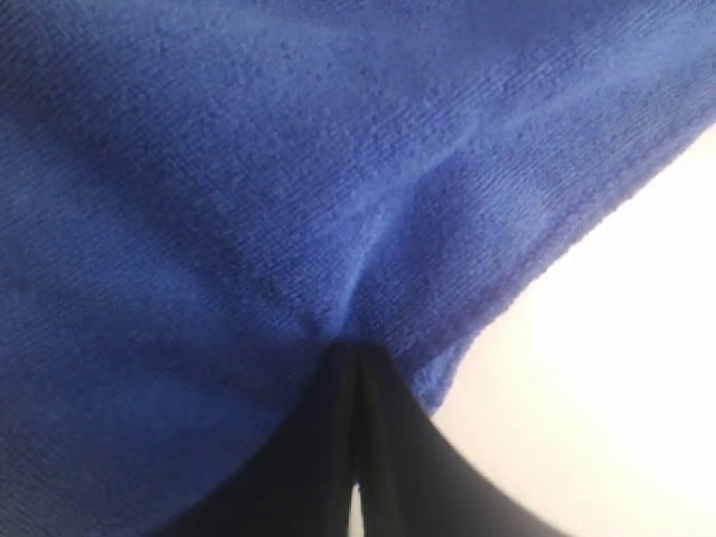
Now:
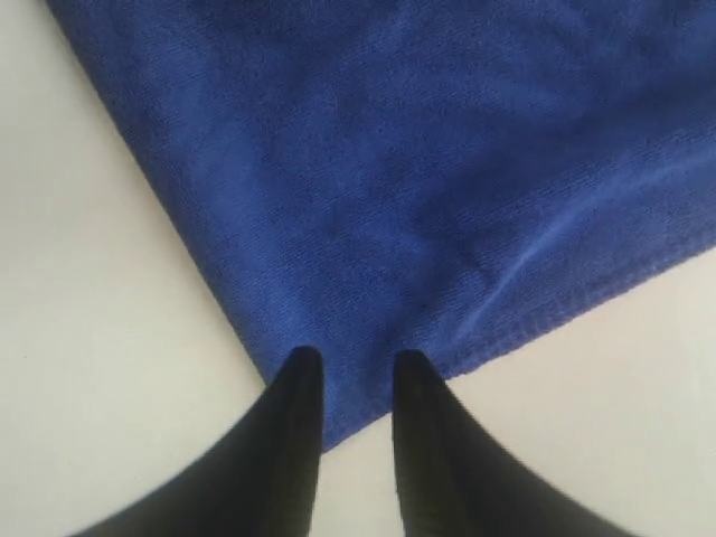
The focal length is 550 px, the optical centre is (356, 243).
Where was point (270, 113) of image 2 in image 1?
out of view
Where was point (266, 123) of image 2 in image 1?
out of view
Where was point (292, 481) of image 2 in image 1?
on the gripper
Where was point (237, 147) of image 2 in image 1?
out of view
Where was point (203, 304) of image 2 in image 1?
out of view
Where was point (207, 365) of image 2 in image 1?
out of view
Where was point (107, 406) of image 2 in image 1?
out of view
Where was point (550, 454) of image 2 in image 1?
out of view
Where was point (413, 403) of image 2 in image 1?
on the gripper
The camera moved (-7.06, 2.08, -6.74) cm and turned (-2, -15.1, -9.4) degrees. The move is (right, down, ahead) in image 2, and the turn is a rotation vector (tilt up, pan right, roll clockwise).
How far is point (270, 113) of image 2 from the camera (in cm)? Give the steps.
Same point in image 1: out of view, so can't triangulate
Depth by eye ≈ 18.4 cm
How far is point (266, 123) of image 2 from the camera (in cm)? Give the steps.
Same point in image 1: out of view, so can't triangulate
Depth by eye ≈ 18.4 cm
